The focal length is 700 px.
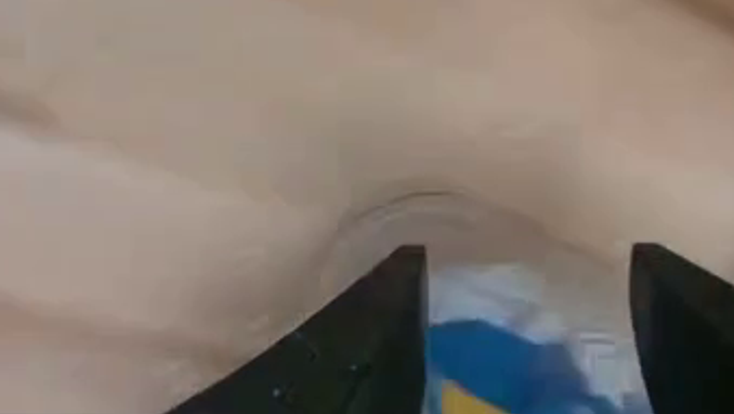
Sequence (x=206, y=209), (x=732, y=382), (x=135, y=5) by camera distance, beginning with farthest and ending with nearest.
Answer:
(x=206, y=209) → (x=135, y=5) → (x=732, y=382)

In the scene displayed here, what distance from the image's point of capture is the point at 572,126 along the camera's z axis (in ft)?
0.577

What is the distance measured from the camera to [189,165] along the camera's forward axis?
0.538 feet

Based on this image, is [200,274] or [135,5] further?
[200,274]

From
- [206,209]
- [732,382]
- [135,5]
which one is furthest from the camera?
[206,209]

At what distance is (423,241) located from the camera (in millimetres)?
184

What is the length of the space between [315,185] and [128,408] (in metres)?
0.076

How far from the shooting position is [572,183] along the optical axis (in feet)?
0.603

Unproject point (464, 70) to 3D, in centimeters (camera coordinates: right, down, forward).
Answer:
(2.3, -3.2, 16.4)

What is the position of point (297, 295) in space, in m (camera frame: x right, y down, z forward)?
(-0.017, 0.022, 0.185)

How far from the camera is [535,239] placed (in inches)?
7.51

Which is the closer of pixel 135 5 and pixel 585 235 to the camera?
pixel 135 5

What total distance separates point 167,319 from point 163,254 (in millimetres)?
18

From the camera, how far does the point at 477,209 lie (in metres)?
0.182

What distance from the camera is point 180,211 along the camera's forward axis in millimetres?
169

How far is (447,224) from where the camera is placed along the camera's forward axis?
183 mm

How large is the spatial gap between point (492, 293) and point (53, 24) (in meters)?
0.124

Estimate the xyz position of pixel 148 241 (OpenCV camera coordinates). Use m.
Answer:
(-0.049, 0.008, 0.171)

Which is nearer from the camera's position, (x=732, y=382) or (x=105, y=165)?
(x=732, y=382)

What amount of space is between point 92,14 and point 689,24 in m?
0.139

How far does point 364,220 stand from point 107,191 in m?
0.058

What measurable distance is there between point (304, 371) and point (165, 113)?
0.338ft

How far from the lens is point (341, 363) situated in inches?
2.74
